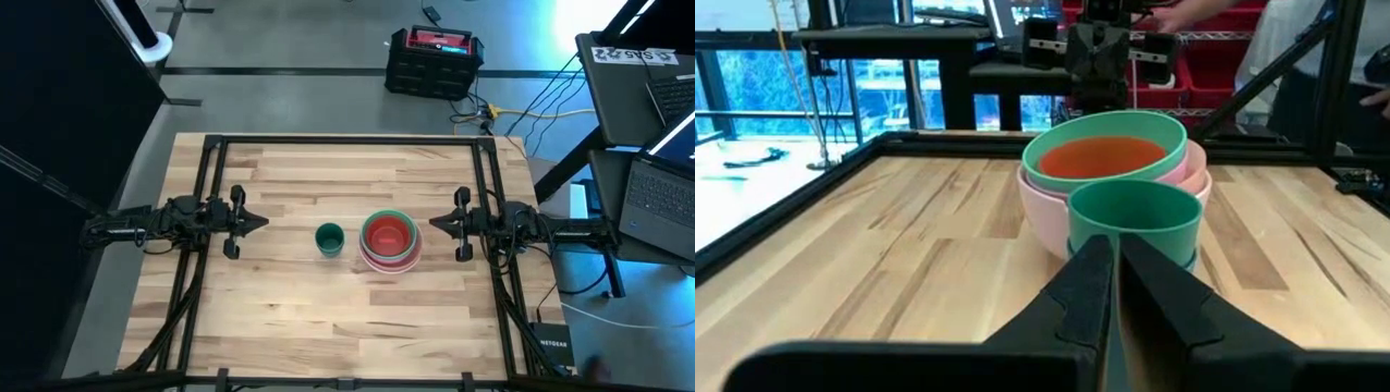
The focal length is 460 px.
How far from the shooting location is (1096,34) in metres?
0.53

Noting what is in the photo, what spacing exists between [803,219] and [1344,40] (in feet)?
2.54

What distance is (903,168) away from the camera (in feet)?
2.41

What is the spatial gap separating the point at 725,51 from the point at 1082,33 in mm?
3591

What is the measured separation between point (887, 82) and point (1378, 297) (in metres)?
3.48

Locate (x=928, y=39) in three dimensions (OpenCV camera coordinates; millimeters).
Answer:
(-263, -362, 1064)

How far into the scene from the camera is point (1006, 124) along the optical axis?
3.753 feet

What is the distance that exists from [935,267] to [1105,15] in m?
0.36

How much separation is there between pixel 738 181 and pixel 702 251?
3.08 meters

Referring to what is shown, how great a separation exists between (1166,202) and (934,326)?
0.695ft

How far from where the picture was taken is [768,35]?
3.06m

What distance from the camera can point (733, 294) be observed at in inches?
16.58

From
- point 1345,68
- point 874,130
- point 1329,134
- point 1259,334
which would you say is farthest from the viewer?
point 874,130

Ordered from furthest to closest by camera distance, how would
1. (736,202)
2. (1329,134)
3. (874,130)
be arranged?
(874,130), (736,202), (1329,134)

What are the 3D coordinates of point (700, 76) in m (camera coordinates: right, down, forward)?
(-2.397, -0.841, 3.300)

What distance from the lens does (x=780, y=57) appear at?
322.7cm

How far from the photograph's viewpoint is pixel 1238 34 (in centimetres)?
199.4

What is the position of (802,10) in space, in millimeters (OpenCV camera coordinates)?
(-1502, -1162, 2910)

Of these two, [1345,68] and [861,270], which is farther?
[1345,68]

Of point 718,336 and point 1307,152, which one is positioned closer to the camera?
point 718,336

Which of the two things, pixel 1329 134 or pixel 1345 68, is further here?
pixel 1329 134

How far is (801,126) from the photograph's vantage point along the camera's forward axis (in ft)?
11.39

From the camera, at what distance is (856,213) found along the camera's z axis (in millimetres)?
580
